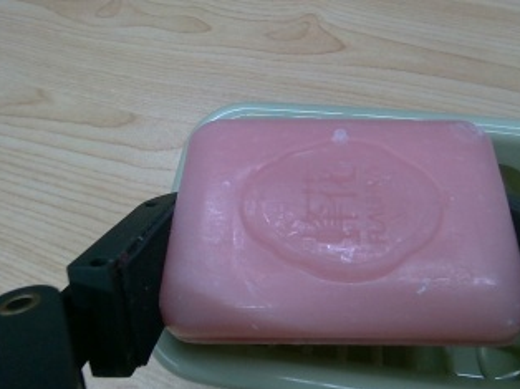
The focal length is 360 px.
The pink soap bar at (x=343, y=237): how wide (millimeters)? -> 48 millimeters, roughly.
